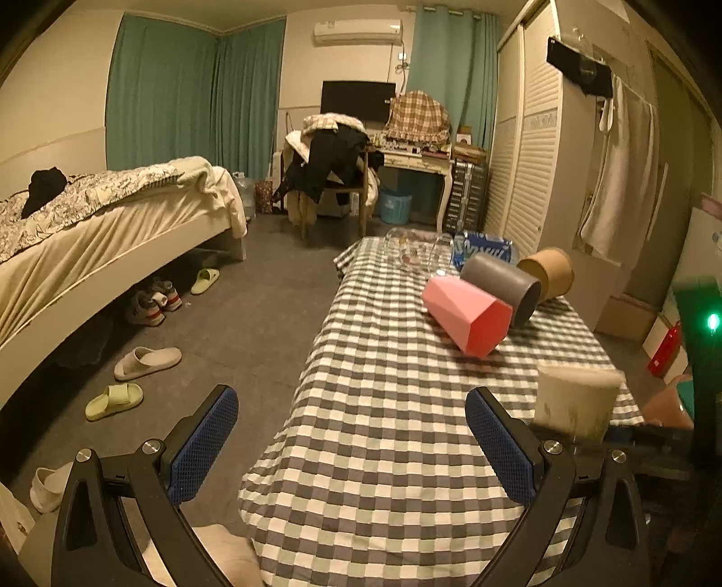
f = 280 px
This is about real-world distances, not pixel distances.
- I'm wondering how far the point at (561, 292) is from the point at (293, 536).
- 0.470 meters.
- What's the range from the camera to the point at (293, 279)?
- 1.467 meters.
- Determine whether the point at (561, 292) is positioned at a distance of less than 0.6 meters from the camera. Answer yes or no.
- Yes.
